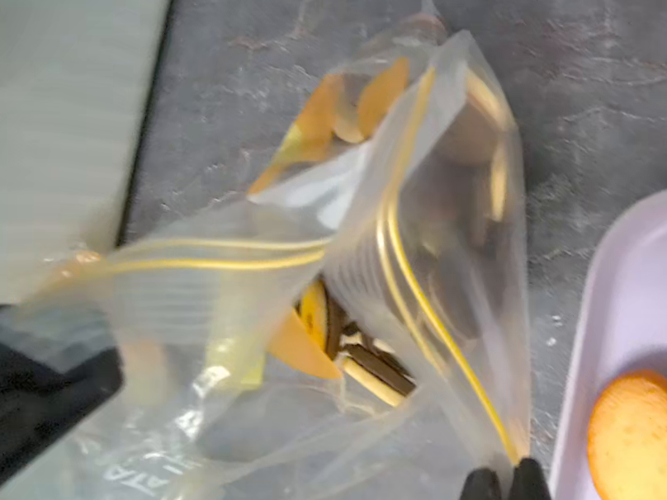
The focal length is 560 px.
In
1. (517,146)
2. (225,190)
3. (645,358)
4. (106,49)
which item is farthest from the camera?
(106,49)

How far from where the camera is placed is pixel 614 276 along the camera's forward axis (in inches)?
6.51

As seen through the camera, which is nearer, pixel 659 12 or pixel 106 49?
pixel 659 12

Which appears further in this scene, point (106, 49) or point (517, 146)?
point (106, 49)

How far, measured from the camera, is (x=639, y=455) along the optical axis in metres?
0.150

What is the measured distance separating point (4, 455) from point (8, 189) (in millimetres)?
342

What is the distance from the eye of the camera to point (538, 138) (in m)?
0.198

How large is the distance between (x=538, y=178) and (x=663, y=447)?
0.097 metres

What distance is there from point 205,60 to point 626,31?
0.308 metres

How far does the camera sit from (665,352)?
15.4cm

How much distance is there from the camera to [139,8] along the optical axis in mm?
442

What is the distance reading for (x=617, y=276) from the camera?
165 mm

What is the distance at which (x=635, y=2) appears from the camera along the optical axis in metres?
0.167

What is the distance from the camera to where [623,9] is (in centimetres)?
17.0

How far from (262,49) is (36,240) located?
21.1 cm

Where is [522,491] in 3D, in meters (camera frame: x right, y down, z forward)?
(0.029, 0.035, 0.084)

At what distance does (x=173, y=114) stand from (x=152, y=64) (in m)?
0.045

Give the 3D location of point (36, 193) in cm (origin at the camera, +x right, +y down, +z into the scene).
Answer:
(-18.8, -3.9, 44.6)

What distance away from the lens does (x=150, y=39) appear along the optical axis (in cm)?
45.4

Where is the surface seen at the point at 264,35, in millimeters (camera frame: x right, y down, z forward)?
(-38, -123, 356)

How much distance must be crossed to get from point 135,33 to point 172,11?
0.032m

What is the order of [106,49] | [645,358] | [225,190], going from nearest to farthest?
1. [645,358]
2. [225,190]
3. [106,49]

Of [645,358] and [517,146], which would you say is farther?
[517,146]
